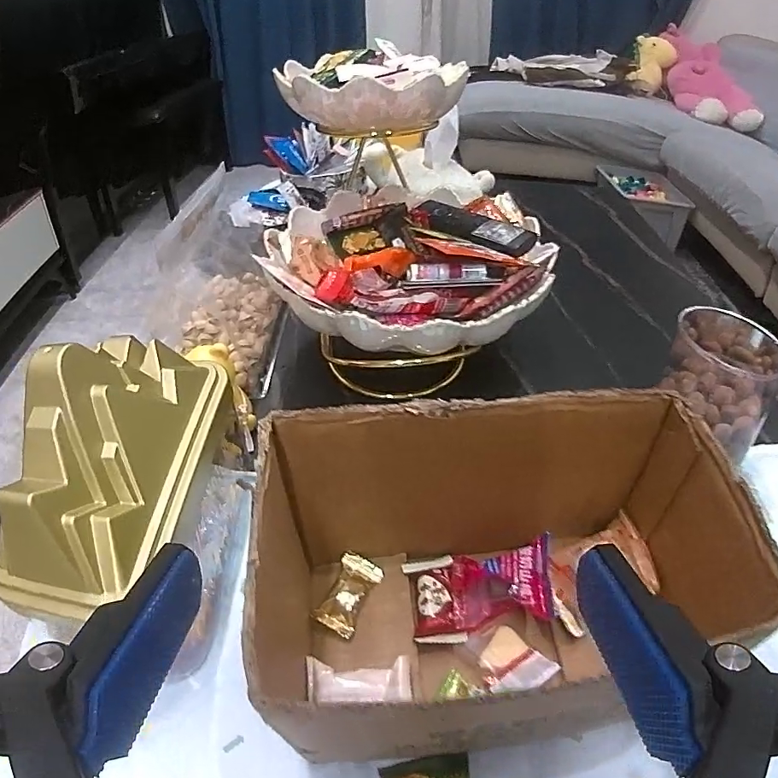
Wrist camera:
> Fingers open to 32mm. Is the red snack packet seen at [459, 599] too wide for them? Return a boolean.
true
> relative to the cardboard box seen at [416, 480], is the red snack packet down or up in the photo
down
